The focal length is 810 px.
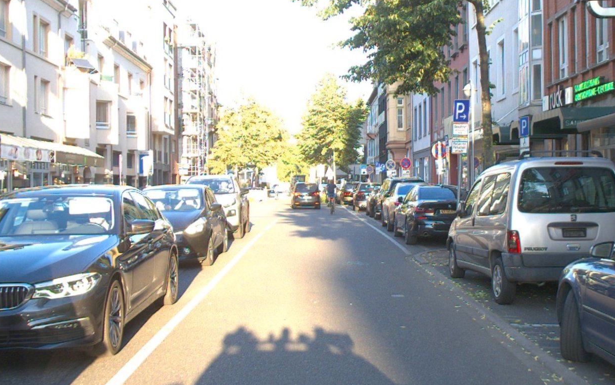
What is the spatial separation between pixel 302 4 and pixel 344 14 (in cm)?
96

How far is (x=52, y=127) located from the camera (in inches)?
1610

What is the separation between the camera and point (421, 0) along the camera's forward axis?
53.9 feet

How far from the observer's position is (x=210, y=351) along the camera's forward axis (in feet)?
24.4

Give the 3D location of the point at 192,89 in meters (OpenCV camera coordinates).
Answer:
(-10.96, -9.33, 77.65)

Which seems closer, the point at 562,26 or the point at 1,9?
the point at 562,26

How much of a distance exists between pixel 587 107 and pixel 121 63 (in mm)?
42822

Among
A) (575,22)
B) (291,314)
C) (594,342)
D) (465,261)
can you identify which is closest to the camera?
(594,342)

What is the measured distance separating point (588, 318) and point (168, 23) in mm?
64874

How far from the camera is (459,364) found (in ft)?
22.5

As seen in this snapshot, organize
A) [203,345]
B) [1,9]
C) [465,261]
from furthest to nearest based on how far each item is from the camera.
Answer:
[1,9], [465,261], [203,345]

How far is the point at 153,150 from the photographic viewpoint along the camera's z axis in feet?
220

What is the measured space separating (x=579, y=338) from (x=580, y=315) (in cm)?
18

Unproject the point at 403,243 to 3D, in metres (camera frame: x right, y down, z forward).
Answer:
(2.39, 1.21, 19.98)

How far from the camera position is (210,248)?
14.5 meters

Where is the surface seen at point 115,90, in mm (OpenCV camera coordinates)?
(-11791, -5988, 50260)

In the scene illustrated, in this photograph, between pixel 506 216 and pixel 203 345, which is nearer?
pixel 203 345

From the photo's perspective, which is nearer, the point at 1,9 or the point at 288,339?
the point at 288,339

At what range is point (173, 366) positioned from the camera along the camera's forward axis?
272 inches

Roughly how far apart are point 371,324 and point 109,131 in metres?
43.5

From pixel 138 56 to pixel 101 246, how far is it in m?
56.0

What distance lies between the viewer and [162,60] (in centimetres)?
6578

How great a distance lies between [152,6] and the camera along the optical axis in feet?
215
